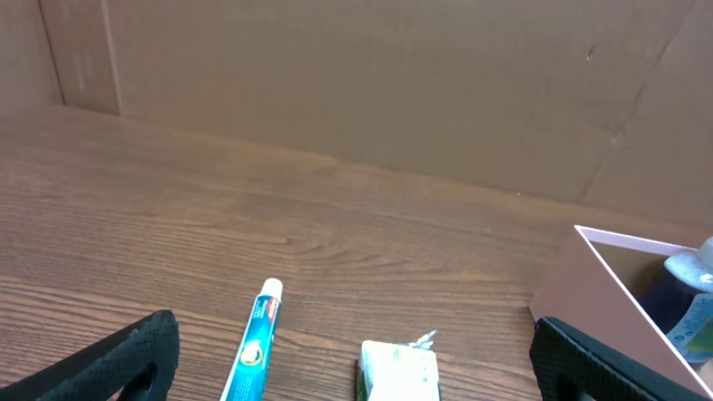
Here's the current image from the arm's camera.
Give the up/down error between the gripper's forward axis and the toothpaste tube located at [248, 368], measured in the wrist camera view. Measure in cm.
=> down 14
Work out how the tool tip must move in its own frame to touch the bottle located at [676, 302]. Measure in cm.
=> right 27, down 14, forward 16
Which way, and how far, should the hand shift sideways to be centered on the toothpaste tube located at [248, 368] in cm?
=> left 7
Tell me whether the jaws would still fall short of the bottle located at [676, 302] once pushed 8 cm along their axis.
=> Yes
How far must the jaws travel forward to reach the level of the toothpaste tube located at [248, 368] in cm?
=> 10
